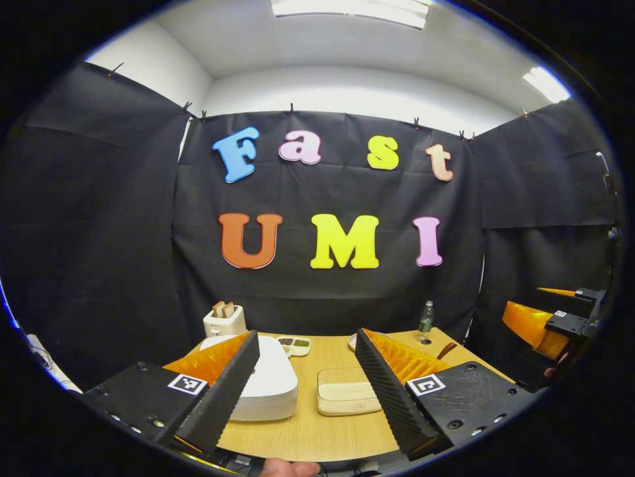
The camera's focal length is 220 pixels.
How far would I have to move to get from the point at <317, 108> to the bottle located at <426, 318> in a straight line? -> 135.2 cm
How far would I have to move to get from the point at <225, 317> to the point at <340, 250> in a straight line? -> 61.8 cm
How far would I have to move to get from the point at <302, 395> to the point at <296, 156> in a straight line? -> 112.3 cm
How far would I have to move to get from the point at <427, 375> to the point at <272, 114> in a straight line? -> 128.6 cm
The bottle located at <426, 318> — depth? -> 72.2 cm
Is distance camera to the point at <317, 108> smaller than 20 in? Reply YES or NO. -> NO
